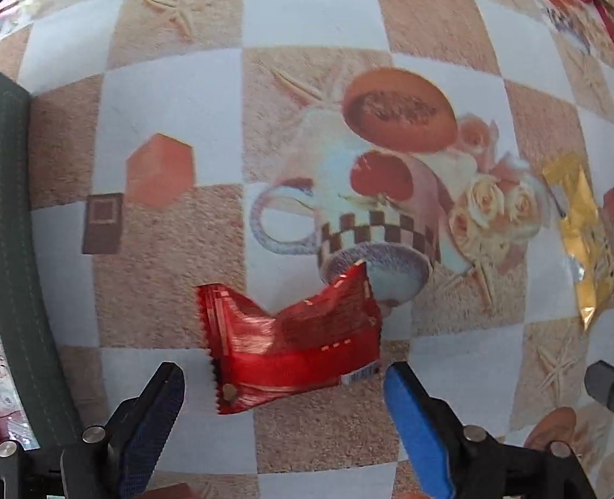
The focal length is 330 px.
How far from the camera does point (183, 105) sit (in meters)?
0.12

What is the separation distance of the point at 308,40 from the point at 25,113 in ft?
0.45

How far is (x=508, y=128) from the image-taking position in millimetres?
130

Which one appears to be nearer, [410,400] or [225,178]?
[410,400]

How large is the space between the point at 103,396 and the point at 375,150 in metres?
0.15

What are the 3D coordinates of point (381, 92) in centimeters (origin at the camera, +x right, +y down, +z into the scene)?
(3.2, -6.6, 12.5)

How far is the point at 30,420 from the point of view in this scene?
3.13 inches

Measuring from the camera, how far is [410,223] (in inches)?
4.87

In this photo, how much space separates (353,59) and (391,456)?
0.566ft

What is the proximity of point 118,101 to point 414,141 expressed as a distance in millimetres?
123

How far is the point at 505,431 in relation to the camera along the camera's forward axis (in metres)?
0.13

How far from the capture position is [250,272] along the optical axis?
117 millimetres

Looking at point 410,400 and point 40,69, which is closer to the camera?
point 410,400

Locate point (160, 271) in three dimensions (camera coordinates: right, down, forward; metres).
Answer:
(-0.053, 0.007, 0.112)

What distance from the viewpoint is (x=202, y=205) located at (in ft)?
0.38

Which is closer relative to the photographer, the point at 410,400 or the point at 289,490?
the point at 410,400

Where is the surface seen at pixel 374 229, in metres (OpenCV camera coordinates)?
(0.025, -0.008, 0.122)

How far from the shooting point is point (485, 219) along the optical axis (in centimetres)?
12.7

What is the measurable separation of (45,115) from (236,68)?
0.304ft

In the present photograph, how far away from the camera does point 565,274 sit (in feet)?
0.43

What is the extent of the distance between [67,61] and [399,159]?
162 millimetres
